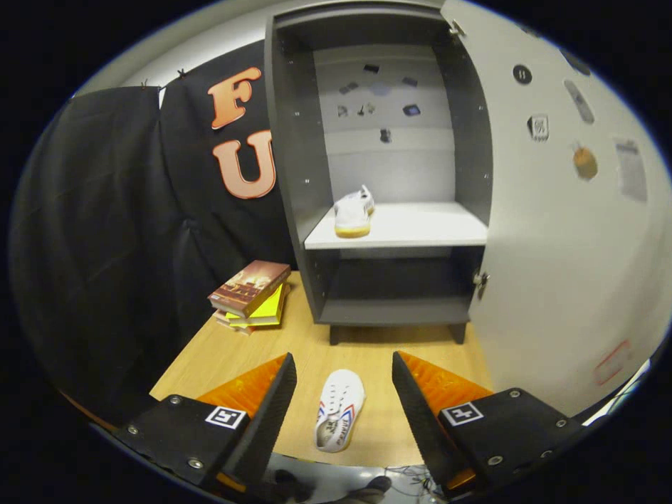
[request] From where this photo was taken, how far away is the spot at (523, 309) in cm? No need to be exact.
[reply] approx. 23 cm
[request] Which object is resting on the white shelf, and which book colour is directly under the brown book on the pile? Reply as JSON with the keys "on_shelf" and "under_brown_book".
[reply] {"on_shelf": "white shoe", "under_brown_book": "yellow"}
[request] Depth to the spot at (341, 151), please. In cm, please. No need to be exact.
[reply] approx. 56 cm
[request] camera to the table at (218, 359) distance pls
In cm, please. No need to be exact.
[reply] approx. 54 cm
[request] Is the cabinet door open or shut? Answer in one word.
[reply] Open
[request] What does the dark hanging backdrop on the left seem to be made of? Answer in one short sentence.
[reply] It seems to be made of black fabric.
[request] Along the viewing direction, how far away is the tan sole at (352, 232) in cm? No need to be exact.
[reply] approx. 40 cm
